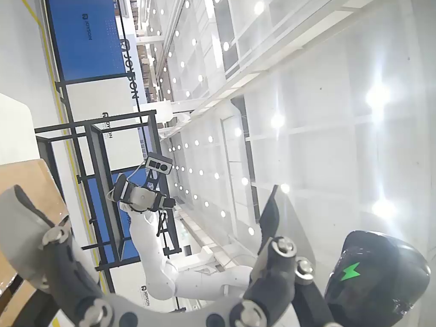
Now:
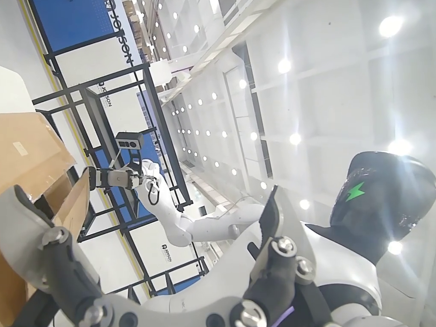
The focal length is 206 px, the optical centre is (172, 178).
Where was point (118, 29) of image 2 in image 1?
[129, 68]
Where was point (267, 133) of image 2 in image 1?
[258, 180]
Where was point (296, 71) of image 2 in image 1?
[288, 127]
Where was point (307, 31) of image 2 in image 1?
[300, 93]
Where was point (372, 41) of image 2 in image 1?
[359, 108]
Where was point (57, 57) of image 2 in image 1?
[68, 86]
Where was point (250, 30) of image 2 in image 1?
[248, 86]
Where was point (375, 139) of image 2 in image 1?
[359, 198]
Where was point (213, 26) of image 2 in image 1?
[215, 78]
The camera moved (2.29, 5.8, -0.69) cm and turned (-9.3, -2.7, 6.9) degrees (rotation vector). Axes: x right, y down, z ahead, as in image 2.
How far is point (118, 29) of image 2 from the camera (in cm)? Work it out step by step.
In image 1: (129, 68)
Lens distortion: too large to triangulate
Depth ≈ 277.6 cm
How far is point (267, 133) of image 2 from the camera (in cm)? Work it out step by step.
In image 1: (258, 180)
Lens distortion: small
With the camera's turn undone = (258, 180) rotated by (9.3, 2.7, -6.9) degrees = (269, 135)
Shift in x = 269 - 267 = 2 px, too small to triangulate
Depth ≈ 513.7 cm
